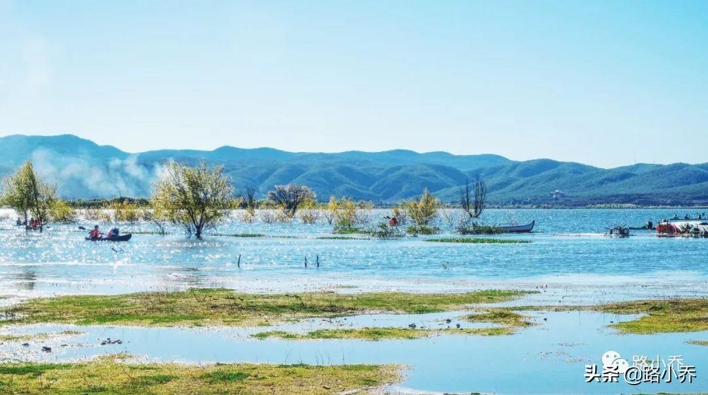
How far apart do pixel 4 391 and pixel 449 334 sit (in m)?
15.0

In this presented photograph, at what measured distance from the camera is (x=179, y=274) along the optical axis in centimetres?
5406

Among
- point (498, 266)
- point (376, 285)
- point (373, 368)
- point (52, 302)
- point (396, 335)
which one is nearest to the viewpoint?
point (373, 368)

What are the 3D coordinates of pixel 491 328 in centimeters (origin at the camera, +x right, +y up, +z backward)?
(532, -505, -2814)

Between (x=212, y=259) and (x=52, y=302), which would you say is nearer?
(x=52, y=302)

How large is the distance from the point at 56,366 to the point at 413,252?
6019 centimetres

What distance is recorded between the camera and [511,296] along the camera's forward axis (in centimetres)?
3919

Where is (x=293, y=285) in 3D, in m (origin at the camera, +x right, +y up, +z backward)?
(-3.78, -5.52, -45.59)

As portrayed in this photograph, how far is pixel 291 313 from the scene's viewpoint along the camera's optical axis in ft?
105

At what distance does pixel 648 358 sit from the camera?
22.6 meters

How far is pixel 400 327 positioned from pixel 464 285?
18.2 meters

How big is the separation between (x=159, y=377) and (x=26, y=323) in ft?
39.0

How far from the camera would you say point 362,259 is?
233 ft

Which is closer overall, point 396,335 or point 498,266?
point 396,335

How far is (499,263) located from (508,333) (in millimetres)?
39167

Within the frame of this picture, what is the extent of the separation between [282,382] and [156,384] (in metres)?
3.27

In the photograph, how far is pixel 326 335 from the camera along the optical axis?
26562mm

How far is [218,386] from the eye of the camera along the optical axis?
18938 mm

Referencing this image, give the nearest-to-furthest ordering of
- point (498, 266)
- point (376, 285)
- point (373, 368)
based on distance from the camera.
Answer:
point (373, 368)
point (376, 285)
point (498, 266)

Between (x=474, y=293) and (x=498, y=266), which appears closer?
(x=474, y=293)

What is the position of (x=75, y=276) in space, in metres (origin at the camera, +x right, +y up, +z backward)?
(-19.95, -5.67, -52.25)

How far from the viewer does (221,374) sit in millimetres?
20156

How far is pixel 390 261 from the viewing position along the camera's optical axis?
6744 cm
